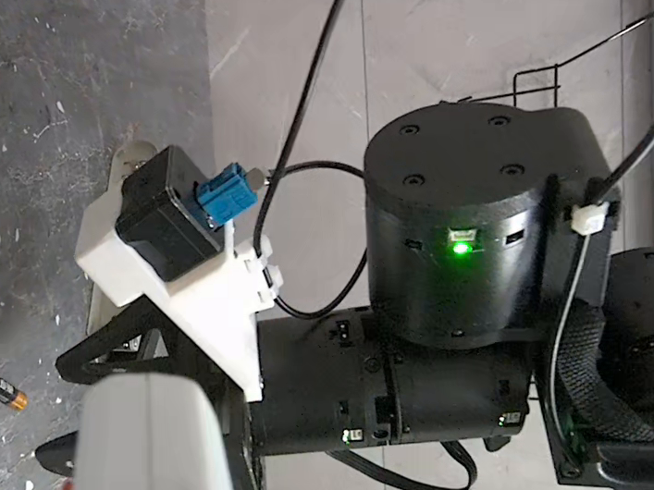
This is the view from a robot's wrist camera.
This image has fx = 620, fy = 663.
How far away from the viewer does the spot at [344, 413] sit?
around 25.9 centimetres

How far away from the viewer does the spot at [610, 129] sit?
around 79.5 centimetres

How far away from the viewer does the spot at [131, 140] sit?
around 50.6 centimetres

